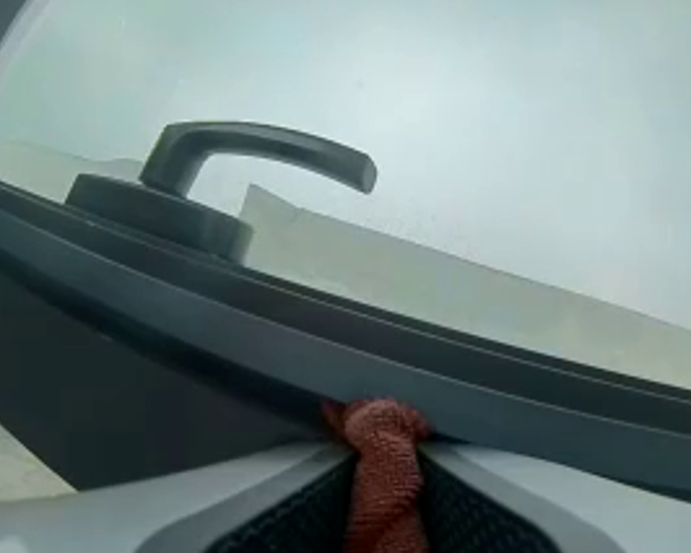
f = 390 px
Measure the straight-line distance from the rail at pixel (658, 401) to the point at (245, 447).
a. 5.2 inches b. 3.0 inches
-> a.
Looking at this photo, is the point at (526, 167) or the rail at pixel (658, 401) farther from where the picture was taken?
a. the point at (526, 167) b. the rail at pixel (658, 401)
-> a.
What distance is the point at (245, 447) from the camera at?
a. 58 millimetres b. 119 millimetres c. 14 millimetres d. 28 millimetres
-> b.
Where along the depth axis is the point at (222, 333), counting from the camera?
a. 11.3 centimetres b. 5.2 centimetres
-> a.
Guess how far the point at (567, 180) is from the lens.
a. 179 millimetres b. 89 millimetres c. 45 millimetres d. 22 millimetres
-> a.
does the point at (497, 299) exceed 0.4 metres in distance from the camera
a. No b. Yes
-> a.
